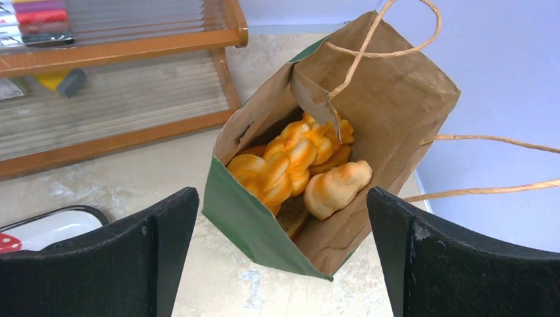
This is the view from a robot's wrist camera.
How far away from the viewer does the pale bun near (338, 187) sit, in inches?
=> 11.2 in
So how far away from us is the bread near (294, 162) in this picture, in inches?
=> 12.0 in
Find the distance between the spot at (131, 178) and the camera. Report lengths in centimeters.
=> 41.1 cm
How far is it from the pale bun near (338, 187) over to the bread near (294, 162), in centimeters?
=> 5.4 cm
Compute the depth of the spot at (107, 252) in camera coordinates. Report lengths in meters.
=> 0.074 m
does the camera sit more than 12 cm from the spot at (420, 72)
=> yes
